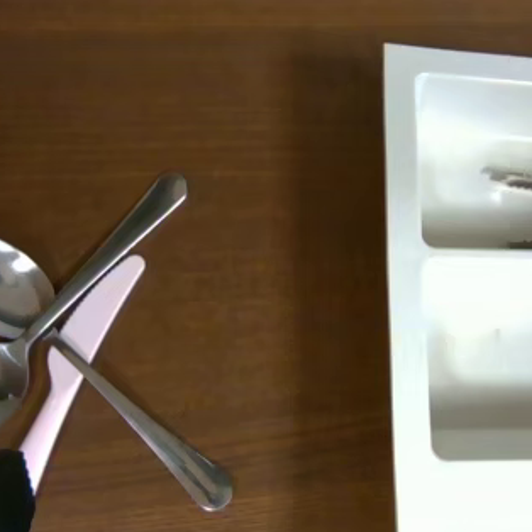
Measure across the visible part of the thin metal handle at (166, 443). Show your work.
True span ≈ 12.2 cm
Opposite edges: (61, 337), (226, 503)
Span in pixels = sqrt((226 - 61)^2 + (503 - 337)^2) = 234 px
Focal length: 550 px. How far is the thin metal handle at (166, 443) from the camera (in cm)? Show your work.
Distance = focal length * true span / span in pixels = 550 * 12.2 / 234 = 28.7 cm
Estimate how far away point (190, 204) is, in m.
0.32
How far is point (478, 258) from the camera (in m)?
0.28
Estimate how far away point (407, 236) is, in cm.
27.0
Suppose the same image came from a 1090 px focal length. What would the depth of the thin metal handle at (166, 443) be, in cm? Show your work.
Distance = focal length * true span / span in pixels = 1090 * 12.2 / 234 = 56.8 cm
